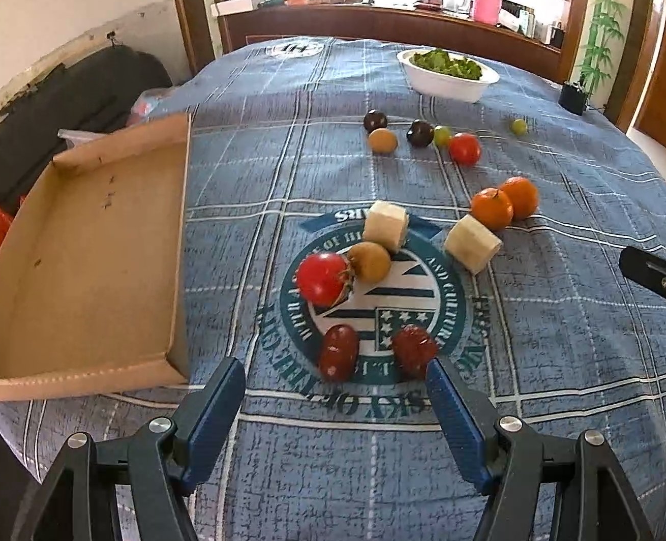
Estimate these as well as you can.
(1) how far past the red tomato seen at (323, 278) is point (81, 168), depth-wise
1: 60 millimetres
2: 213 millimetres
3: 113 millimetres
Solution: 3
(2) Judge whether the empty cardboard tray seen at (86, 271) lies more than 100 millimetres away from the camera.
1: Yes
2: No
Solution: 1
(3) Distance of point (369, 512) from the lens?
1: 179 millimetres
2: 114 millimetres
Solution: 2
(4) At what distance from the camera does point (181, 51) appear?
1: 1145 millimetres
2: 2247 millimetres
3: 817 millimetres
4: 1604 millimetres
Solution: 1
(5) What distance is the brown round fruit seen at (369, 261) from the camera at?
1: 641 millimetres
2: 348 millimetres
3: 189 millimetres
4: 1179 millimetres
Solution: 3
(6) Work out how far point (484, 311) is from the camera's viewpoint.
1: 186 millimetres
2: 97 millimetres
Solution: 1
(7) What's the z-distance of point (581, 325) from the camera?
1: 88 millimetres
2: 45 millimetres
3: 333 millimetres
4: 171 millimetres
Solution: 4
(8) which one is more distant point (389, 518) or point (242, 92)
1: point (389, 518)
2: point (242, 92)
Solution: 2
